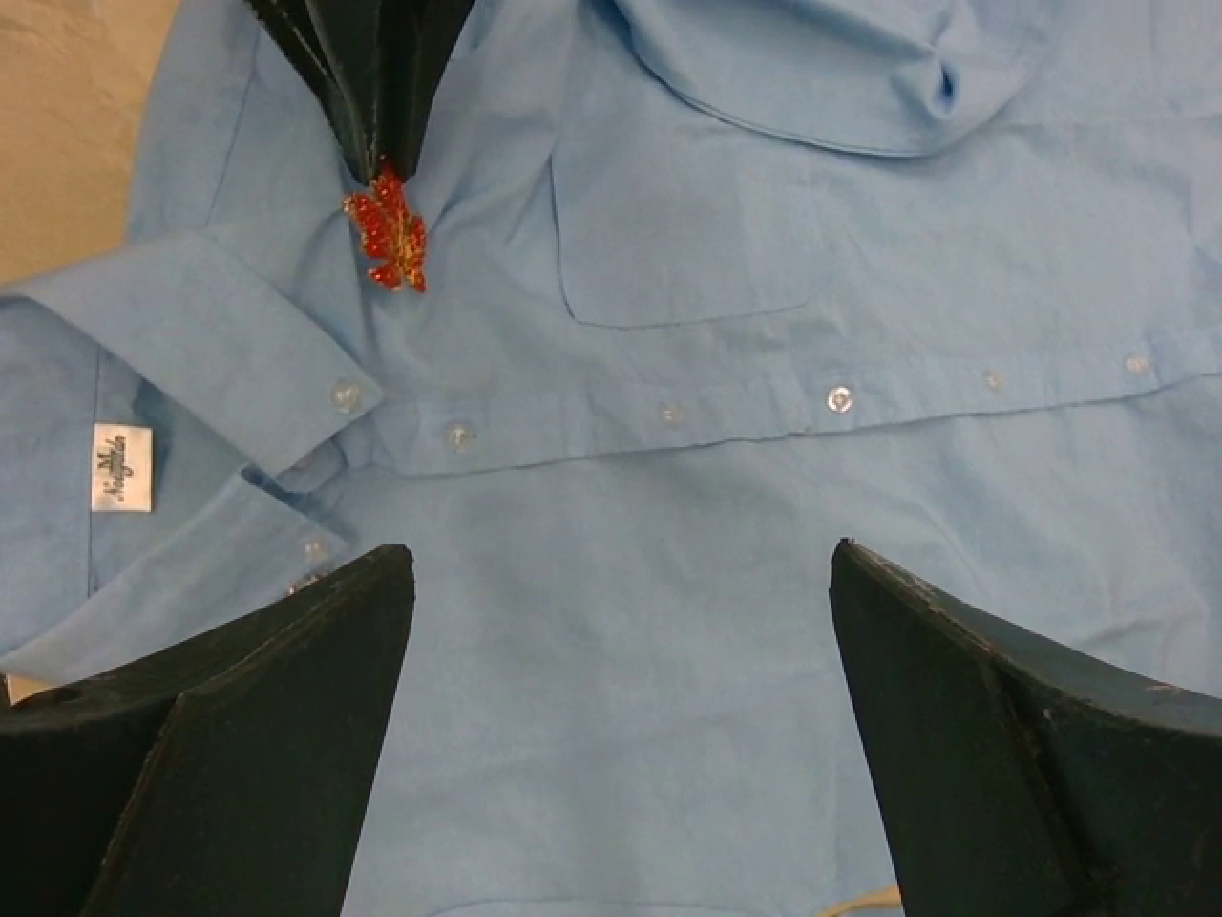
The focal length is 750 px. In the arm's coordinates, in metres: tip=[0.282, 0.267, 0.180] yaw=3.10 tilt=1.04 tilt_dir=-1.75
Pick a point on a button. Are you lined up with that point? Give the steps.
Button: pixel (346, 392)
Where the gripper would land, going straight down: (529, 570)
Offset right in the image ≈ -0.073 m
Offset up in the image ≈ 0.067 m
Image right, in the arm's axes = (cos(yaw), sin(yaw)) = (cos(3.10), sin(3.10)) = (-0.999, 0.042)
Image up, in the arm's axes = (-sin(yaw), cos(yaw)) = (-0.042, -0.999)
Move = offset right × image right + offset up × image up = -0.073 × (-0.999, 0.042) + 0.067 × (-0.042, -0.999) = (0.070, -0.070) m
Target = tip + move = (0.282, 0.267) + (0.070, -0.070) = (0.352, 0.197) m
Length of the move = √(0.070² + (-0.070)²) = 0.099 m
Lined up (within 0.02 m)? 0.099 ≥ 0.02, so no
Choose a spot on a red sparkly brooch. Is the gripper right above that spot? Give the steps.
Red sparkly brooch: pixel (392, 230)
Where the gripper would land, going straight down: (529, 570)
Offset right in the image ≈ -0.055 m
Offset up in the image ≈ 0.112 m
Image right, in the arm's axes = (cos(yaw), sin(yaw)) = (cos(3.10), sin(3.10)) = (-0.999, 0.042)
Image up, in the arm's axes = (-sin(yaw), cos(yaw)) = (-0.042, -0.999)
Move = offset right × image right + offset up × image up = -0.055 × (-0.999, 0.042) + 0.112 × (-0.042, -0.999) = (0.050, -0.114) m
Target = tip + move = (0.282, 0.267) + (0.050, -0.114) = (0.332, 0.153) m
Length of the move = √(0.050² + (-0.114)²) = 0.124 m
Lined up (within 0.02 m)? 0.124 ≥ 0.02, so no
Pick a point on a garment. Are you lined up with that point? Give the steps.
Garment: pixel (770, 300)
Where the gripper would land, going straight down: (529, 570)
Offset right in the image ≈ 0.109 m
Offset up in the image ≈ 0.125 m
Image right, in the arm's axes = (cos(yaw), sin(yaw)) = (cos(3.10), sin(3.10)) = (-0.999, 0.042)
Image up, in the arm's axes = (-sin(yaw), cos(yaw)) = (-0.042, -0.999)
Move = offset right × image right + offset up × image up = 0.109 × (-0.999, 0.042) + 0.125 × (-0.042, -0.999) = (-0.114, -0.120) m
Target = tip + move = (0.282, 0.267) + (-0.114, -0.120) = (0.168, 0.147) m
Length of the move = √((-0.114)² + (-0.120)²) = 0.166 m
Lined up (within 0.02 m)? 0.166 ≥ 0.02, so no
